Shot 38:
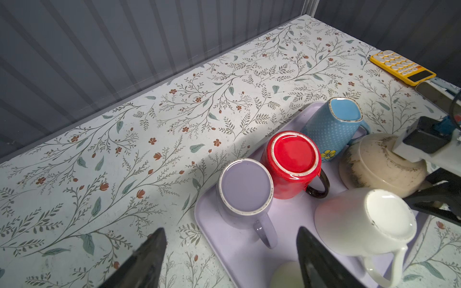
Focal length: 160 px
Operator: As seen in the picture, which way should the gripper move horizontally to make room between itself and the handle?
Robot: left
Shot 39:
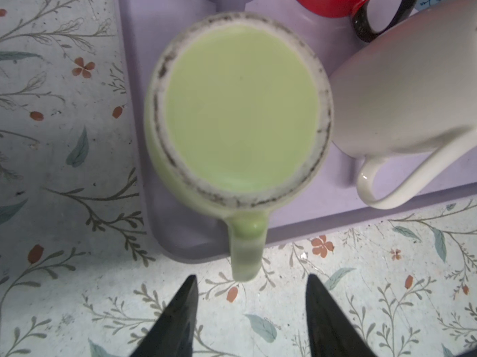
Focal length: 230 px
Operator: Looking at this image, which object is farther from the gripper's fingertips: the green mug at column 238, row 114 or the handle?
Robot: handle
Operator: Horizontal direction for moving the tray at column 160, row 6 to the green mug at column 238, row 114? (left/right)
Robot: right
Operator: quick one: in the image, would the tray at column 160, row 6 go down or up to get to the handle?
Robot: down
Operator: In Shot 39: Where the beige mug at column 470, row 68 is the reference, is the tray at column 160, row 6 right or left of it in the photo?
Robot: left
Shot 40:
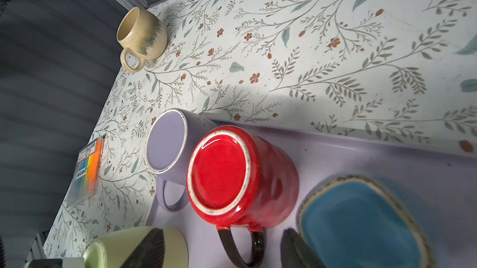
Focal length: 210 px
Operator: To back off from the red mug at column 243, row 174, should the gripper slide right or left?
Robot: left
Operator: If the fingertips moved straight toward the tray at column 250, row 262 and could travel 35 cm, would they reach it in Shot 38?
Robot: Yes.
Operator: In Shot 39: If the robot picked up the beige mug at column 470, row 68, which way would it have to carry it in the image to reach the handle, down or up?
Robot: down
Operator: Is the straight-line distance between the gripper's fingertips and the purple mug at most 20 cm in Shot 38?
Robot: Yes.
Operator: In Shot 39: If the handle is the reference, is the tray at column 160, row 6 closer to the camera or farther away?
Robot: farther
